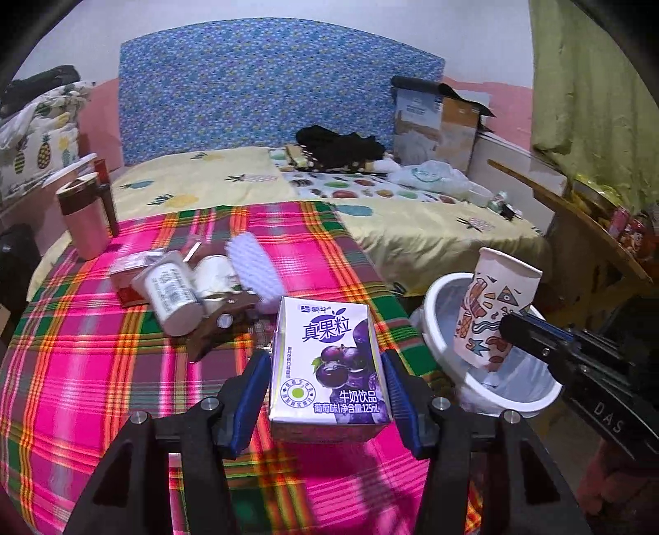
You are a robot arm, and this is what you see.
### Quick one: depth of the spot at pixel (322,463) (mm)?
154 mm or so.

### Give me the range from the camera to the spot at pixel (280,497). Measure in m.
0.130 m or so.

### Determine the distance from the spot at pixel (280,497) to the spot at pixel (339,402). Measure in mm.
They're about 113 mm apart.

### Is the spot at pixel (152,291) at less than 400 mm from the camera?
yep

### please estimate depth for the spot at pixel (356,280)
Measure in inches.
I'd estimate 12.9 in.

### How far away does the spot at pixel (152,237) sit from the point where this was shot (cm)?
Approximately 35.5 cm.

